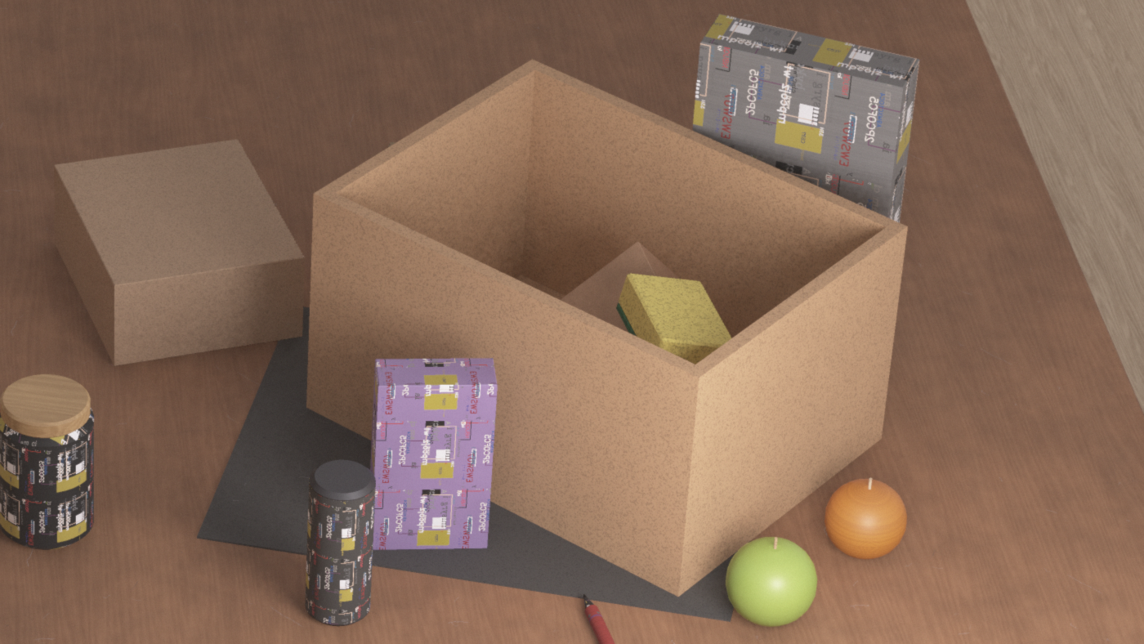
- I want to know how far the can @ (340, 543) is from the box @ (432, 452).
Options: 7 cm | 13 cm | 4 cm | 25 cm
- 13 cm
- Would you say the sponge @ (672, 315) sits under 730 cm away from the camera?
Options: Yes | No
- Yes
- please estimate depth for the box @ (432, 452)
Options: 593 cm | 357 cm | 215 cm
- 357 cm
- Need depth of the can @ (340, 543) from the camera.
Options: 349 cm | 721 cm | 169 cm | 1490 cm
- 349 cm
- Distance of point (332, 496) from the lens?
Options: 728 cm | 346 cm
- 346 cm
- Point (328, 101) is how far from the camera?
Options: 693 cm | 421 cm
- 421 cm
